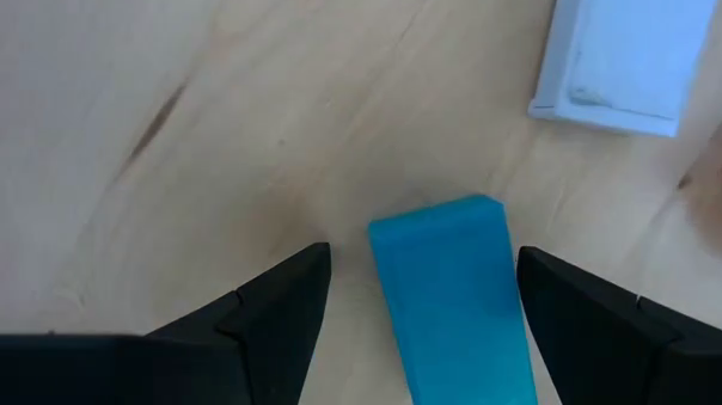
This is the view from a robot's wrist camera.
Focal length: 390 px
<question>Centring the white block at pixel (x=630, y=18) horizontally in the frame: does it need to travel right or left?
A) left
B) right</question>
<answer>A)</answer>
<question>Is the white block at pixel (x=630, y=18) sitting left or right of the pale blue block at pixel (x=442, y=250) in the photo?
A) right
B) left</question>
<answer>A)</answer>
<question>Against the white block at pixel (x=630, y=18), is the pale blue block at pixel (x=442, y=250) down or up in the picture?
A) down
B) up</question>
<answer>A)</answer>
